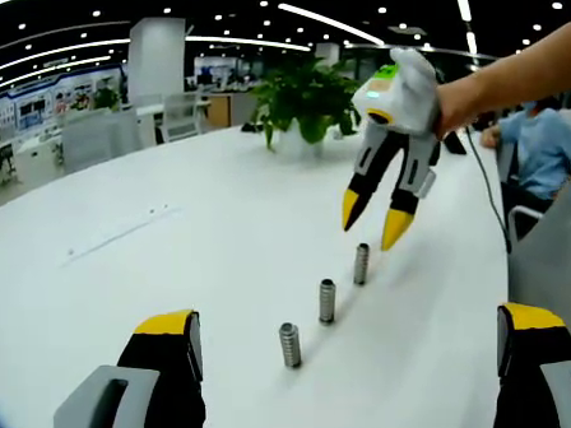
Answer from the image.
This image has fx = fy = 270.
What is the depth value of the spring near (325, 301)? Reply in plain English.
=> The depth of the spring near (325, 301) is 25.3 centimetres.
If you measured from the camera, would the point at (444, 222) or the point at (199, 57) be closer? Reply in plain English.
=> Checking the point at (444, 222) against the point at (199, 57), the one with less depth is the point at (444, 222).
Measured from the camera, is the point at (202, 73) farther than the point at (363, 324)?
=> yes
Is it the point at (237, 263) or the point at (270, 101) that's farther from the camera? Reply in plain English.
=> Measured from the camera, the farther of the point at (237, 263) and the point at (270, 101) is the point at (270, 101).
